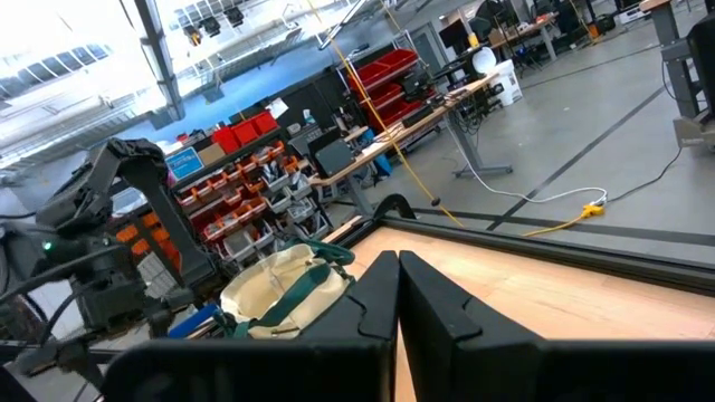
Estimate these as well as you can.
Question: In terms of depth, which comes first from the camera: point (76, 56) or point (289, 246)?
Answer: Point (289, 246) is closest.

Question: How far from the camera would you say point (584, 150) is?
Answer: The camera is 8.9 feet from point (584, 150).

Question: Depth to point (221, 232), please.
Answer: Point (221, 232) sits about 7.5 feet away.

